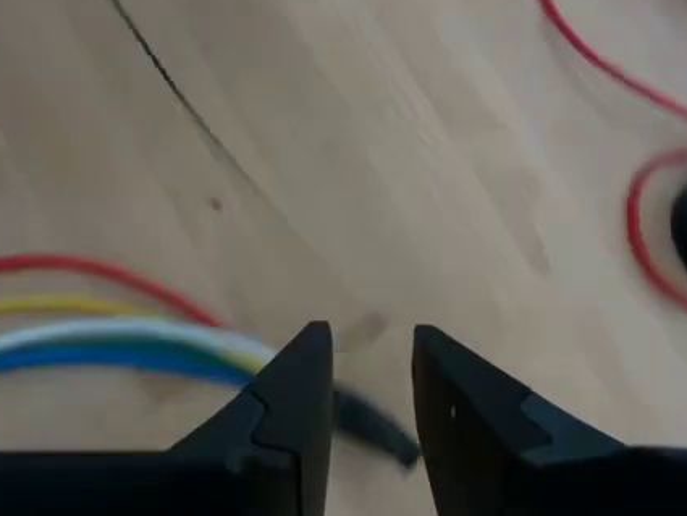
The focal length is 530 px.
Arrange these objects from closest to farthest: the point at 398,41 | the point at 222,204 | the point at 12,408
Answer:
the point at 12,408 → the point at 222,204 → the point at 398,41

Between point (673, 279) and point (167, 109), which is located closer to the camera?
point (167, 109)

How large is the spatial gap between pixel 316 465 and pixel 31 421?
0.502 feet

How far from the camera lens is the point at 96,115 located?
0.211 meters

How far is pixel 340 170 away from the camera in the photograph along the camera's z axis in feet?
0.783

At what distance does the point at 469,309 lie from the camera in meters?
0.242

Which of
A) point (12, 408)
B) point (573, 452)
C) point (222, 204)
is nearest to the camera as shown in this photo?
point (573, 452)

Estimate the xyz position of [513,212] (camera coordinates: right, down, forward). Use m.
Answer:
(0.082, -0.022, 0.260)

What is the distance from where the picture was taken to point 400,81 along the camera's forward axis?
25.8 cm

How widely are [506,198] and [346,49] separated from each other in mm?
106

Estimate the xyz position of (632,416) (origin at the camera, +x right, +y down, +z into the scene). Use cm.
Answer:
(13.7, 7.5, 25.4)

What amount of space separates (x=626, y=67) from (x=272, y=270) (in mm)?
239

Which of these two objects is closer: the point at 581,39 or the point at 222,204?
the point at 222,204

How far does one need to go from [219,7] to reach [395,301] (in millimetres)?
157

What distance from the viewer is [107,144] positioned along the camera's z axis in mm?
210

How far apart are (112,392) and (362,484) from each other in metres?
0.104

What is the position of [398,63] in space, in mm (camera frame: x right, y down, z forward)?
(27, -95, 260)

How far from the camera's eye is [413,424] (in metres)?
0.222

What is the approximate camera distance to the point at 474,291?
0.803 ft

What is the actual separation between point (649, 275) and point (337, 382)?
175mm

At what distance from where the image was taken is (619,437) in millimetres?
250

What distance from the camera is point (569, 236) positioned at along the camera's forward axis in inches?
10.51

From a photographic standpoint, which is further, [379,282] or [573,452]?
[379,282]
